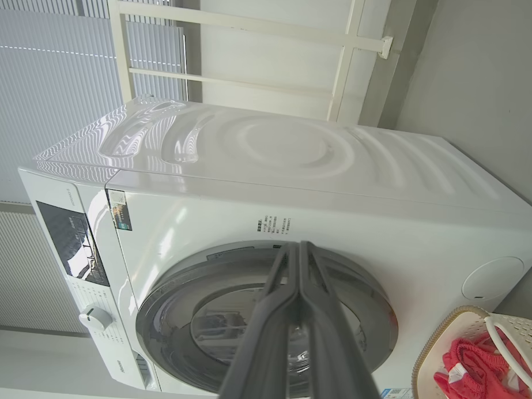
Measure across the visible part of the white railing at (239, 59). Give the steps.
True size ≈ 84.6 cm
Edges: (116, 59), (351, 59)
Apparent size = 351 - 116 = 235 px
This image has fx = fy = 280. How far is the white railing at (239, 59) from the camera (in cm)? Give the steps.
Depth = focal length × true size / apparent size = 280 × 84.6 / 235 = 100.8 cm
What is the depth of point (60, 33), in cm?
106.7
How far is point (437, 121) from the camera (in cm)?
81.8
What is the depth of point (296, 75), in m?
1.129
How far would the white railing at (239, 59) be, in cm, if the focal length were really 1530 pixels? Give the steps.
Depth = focal length × true size / apparent size = 1530 × 84.6 / 235 = 550.8 cm
